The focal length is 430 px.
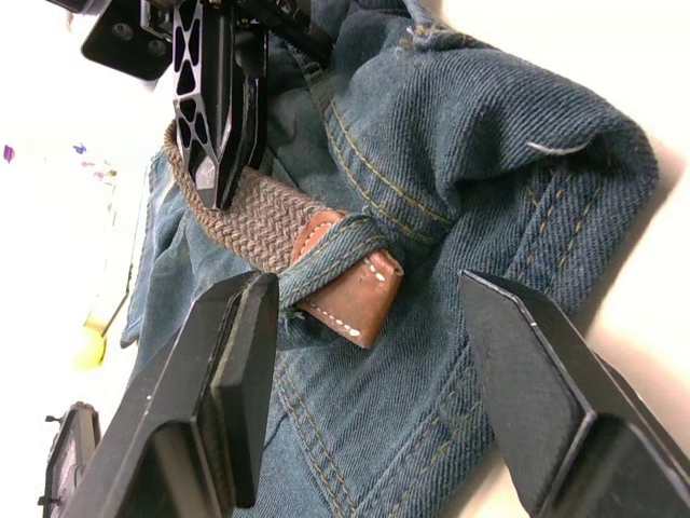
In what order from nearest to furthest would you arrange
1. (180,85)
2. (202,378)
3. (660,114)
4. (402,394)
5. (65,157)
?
(202,378) < (660,114) < (402,394) < (180,85) < (65,157)

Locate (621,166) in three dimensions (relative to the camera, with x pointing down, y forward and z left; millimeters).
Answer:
(-19, 88, -59)

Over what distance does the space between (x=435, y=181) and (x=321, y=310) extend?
1.90 inches

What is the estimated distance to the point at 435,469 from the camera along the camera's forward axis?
10.0 centimetres

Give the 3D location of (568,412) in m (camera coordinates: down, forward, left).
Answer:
(0.023, 0.062, -0.034)

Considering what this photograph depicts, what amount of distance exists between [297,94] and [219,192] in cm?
6.1

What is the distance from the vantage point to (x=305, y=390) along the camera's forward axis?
0.15 meters

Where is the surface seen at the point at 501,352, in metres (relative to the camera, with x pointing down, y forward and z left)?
(0.020, 0.091, -0.035)

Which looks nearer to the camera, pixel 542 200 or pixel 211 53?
pixel 542 200

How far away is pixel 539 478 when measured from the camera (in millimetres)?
69

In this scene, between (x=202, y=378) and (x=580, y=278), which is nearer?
(x=202, y=378)

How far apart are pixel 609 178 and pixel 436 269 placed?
4.7 cm

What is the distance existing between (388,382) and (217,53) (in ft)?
0.41

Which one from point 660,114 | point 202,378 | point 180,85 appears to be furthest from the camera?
point 180,85

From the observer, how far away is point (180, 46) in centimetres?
16.1

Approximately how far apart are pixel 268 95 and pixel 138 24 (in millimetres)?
62

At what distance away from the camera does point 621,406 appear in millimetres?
61

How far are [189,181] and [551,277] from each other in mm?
141

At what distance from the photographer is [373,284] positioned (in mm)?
116

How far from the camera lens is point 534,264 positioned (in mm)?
93

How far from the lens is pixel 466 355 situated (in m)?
0.10

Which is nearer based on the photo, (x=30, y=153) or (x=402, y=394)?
(x=402, y=394)

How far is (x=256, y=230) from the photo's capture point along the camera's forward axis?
0.15m
